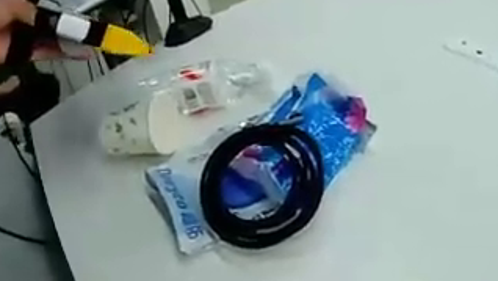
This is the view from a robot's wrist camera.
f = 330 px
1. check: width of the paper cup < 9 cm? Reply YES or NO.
YES
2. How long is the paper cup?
10.1 cm
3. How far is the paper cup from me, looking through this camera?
34.4 cm
